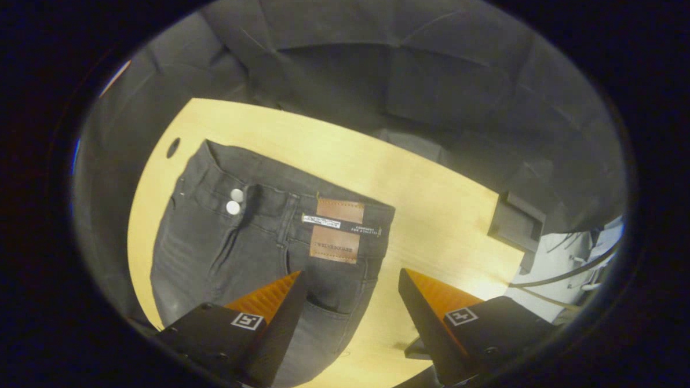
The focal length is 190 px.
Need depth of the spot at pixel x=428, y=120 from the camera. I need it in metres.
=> About 0.602 metres from the camera.
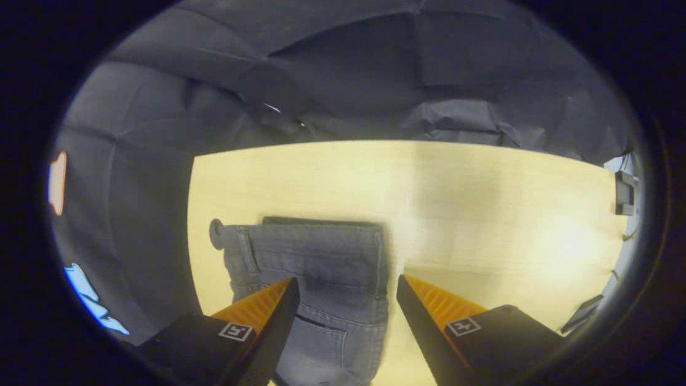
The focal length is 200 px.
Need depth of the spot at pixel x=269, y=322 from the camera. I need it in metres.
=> About 0.079 metres from the camera.
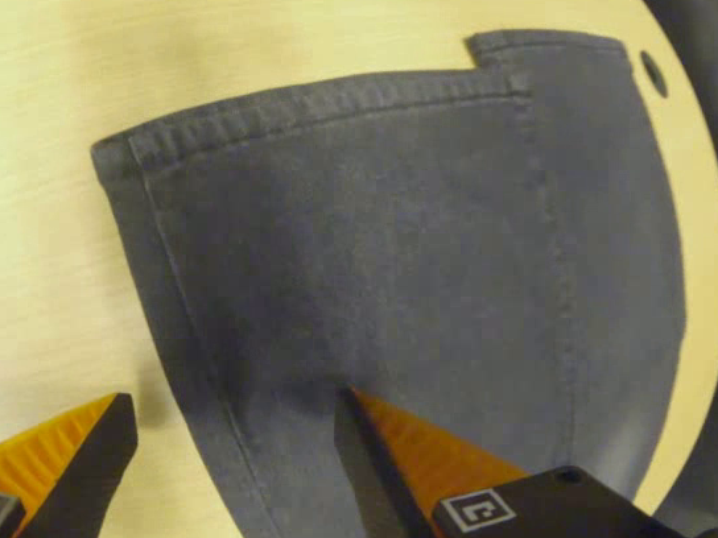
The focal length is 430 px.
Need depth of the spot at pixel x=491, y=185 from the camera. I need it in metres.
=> About 0.187 metres from the camera.
